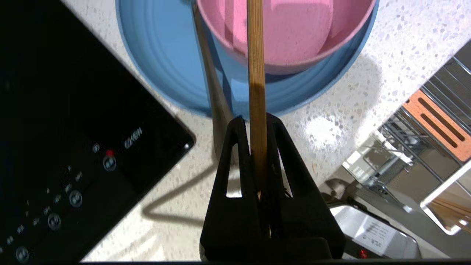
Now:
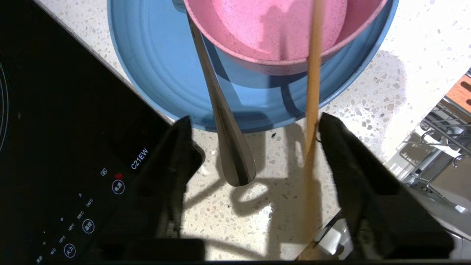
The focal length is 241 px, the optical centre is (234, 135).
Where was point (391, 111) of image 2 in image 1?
[359, 114]
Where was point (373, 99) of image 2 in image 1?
[346, 103]
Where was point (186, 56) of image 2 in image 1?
[185, 47]
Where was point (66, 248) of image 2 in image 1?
[50, 219]
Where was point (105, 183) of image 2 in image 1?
[94, 159]
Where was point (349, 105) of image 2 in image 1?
[326, 106]
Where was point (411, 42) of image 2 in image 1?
[380, 59]
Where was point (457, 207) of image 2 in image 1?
[405, 207]
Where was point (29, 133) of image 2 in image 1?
[18, 104]
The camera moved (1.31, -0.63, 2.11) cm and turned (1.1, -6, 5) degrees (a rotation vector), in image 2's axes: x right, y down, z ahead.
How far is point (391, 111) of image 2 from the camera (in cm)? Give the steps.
Match in image 1: (359, 114)
Lens distortion: small
Corrected for the turn = (359, 114) rotated by (-1.1, 6, -5) degrees = (390, 105)
Parallax in y = 105 − 111 = -6 px, too small to triangulate
Depth by eye ≈ 16.4 cm
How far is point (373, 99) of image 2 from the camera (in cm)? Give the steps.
Match in image 1: (346, 103)
Lens distortion: small
Corrected for the turn = (346, 103) rotated by (-1.1, 6, -5) degrees = (375, 95)
Parallax in y = 95 − 99 = -4 px, too small to triangulate
Depth by eye ≈ 16.7 cm
